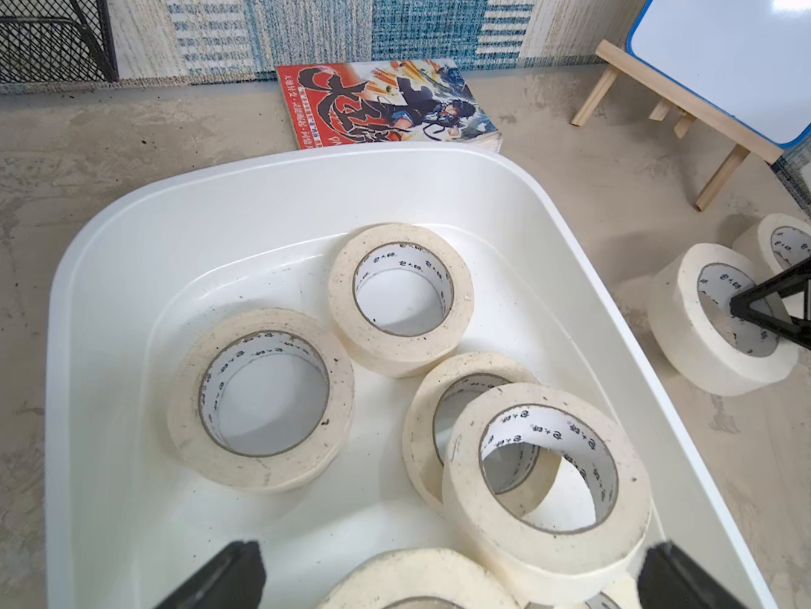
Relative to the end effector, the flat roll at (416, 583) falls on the left.
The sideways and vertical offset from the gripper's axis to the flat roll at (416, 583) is 1.8 centimeters left and 8.3 centimeters down.
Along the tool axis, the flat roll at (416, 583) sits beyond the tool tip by 5.0 centimeters.
